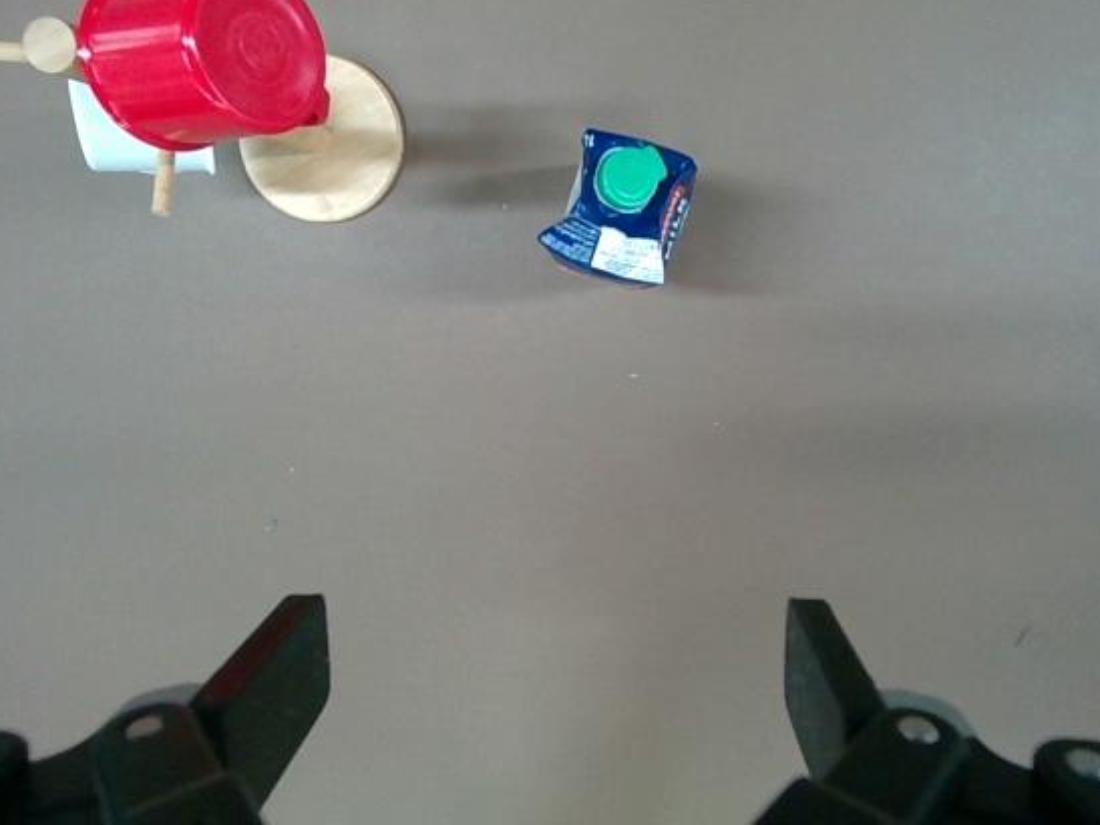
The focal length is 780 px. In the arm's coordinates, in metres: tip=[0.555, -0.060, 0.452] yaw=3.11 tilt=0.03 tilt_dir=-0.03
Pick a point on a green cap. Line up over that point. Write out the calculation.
Green cap: pixel (632, 172)
Spot straight below the gripper: (611, 378)
Error right in the picture: about 0.018 m
Error up in the picture: about 0.132 m
Picture right, in the arm's axes = (cos(yaw), sin(yaw)) = (cos(3.11), sin(3.11)) = (-1.000, 0.032)
Picture up, in the arm's axes = (-sin(yaw), cos(yaw)) = (-0.032, -1.000)
Move = error right * picture right + error up * picture up = 0.018 * (-1.000, 0.032) + 0.132 * (-0.032, -1.000) = (-0.022, -0.131) m
Goal = tip + move = (0.555, -0.060) + (-0.022, -0.131) = (0.533, -0.191) m
Distance to move = sqrt((-0.022)^2 + (-0.131)^2) = 0.133 m
Lined up before moving (within 0.02 m)? 0.133 >= 0.02, so no
